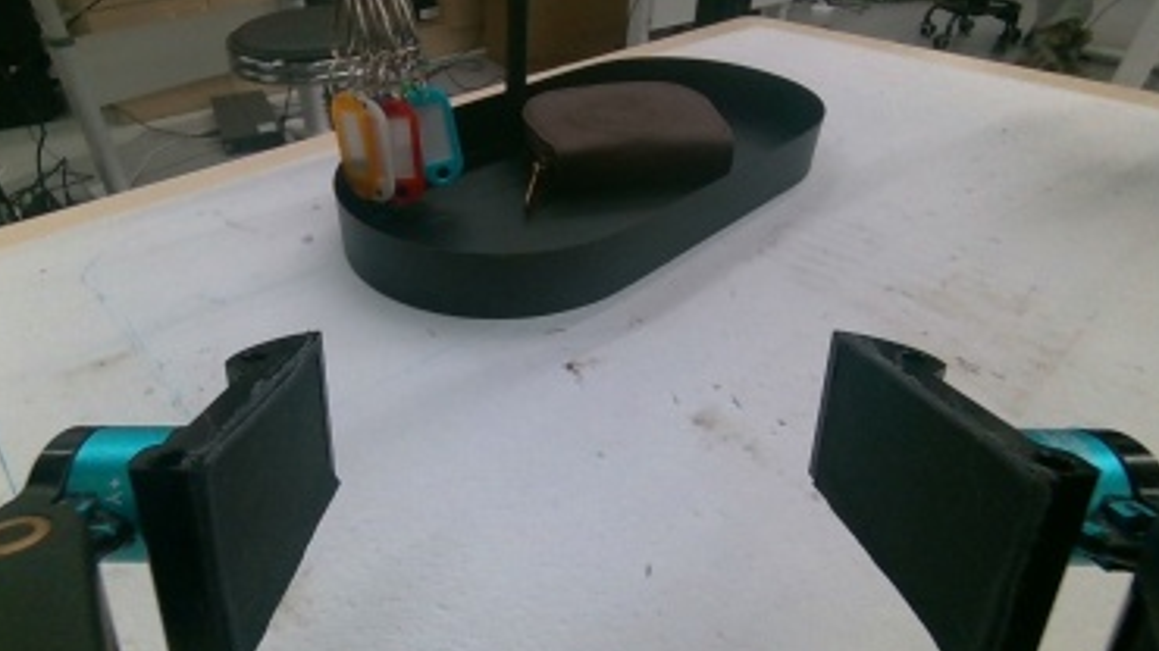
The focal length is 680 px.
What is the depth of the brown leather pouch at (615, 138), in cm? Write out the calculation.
Real span ≈ 10.6 cm
Endpoints: (535, 149), (727, 123)
Span in pixels = √((727 - 535)² + (149 - 123)²) = 194 px
Distance = focal length × real span / span in pixels = 680 × 10.6 / 194 = 37.2 cm
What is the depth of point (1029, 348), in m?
0.256
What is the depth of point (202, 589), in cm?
7.1
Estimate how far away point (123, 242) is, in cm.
32.9
